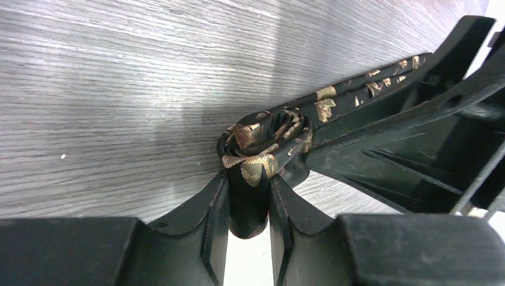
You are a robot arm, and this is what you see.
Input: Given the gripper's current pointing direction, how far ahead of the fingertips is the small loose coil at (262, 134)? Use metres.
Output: Looks like 0.011 m.
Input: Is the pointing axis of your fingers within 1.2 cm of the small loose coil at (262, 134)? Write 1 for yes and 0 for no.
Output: 0
